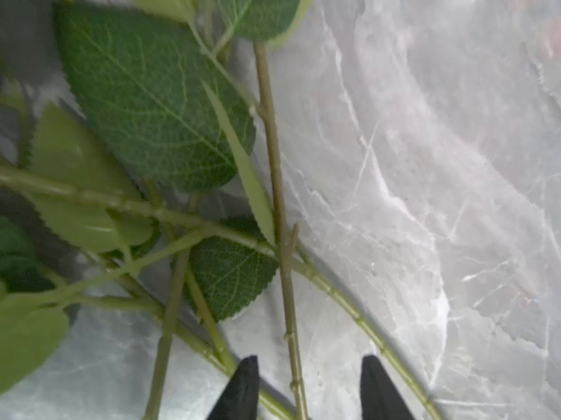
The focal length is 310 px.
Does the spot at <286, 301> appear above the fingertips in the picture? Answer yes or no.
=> yes
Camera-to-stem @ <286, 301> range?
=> roughly 4.8 in
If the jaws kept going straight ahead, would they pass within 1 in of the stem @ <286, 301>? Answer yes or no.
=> yes
